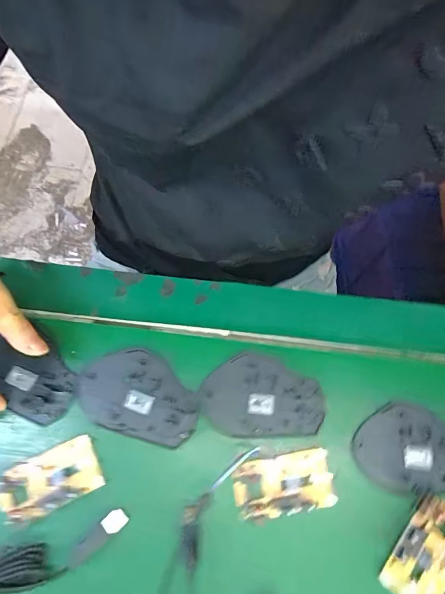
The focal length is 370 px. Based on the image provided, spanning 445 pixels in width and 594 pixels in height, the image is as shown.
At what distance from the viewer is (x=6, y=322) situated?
11.35 inches

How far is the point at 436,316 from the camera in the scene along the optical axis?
0.378m

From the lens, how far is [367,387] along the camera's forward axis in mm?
345

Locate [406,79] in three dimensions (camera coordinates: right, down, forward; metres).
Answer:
(0.087, -0.102, 0.172)

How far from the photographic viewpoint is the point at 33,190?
50.12 inches

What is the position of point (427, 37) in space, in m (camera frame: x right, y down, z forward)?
(0.087, -0.110, 0.155)

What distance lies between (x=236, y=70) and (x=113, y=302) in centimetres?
23.9

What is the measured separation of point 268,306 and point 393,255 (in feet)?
2.045

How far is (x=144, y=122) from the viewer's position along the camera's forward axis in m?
0.231

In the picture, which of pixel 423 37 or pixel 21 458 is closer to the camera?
pixel 423 37

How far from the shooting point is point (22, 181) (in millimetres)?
1276

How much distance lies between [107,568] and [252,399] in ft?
0.579

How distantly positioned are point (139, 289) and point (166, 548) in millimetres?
224

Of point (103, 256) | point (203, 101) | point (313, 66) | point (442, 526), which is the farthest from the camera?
point (103, 256)

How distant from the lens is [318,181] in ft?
0.810

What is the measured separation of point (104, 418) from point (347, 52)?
12.37 inches

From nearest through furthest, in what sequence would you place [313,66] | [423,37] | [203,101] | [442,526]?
[423,37]
[313,66]
[203,101]
[442,526]

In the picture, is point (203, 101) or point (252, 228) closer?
point (203, 101)

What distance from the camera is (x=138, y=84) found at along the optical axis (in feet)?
0.678

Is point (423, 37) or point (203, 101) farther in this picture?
point (203, 101)

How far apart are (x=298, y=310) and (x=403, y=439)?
0.489 feet

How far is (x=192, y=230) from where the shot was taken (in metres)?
0.370

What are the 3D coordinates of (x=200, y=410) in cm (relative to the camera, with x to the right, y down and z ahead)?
(-2.0, 10.2, 33.1)
